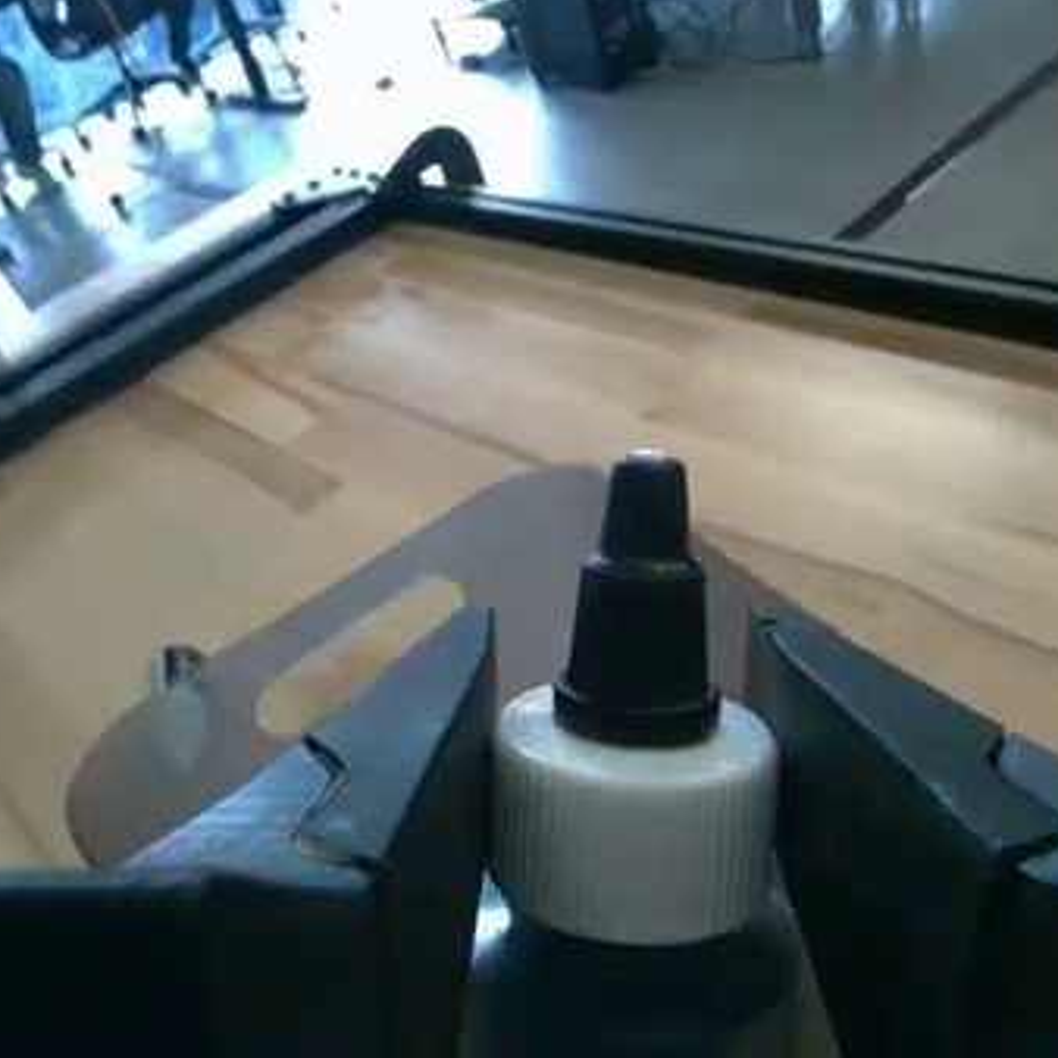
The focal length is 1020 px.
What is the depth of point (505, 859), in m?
0.090
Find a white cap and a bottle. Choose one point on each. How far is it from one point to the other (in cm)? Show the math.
White cap: pixel (630, 865), depth ≈ 8.4 cm
Bottle: pixel (636, 937), depth ≈ 8.5 cm
Gap in the image plane ≈ 0.6 cm
Depth gap = 8.5 − 8.4 = 0.1 cm
Total distance = √(gap in the image plane² + depth gap²) = √(0.6² + 0.1²) = 0.6 cm
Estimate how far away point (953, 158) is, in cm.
234.8
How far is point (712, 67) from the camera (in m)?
3.403
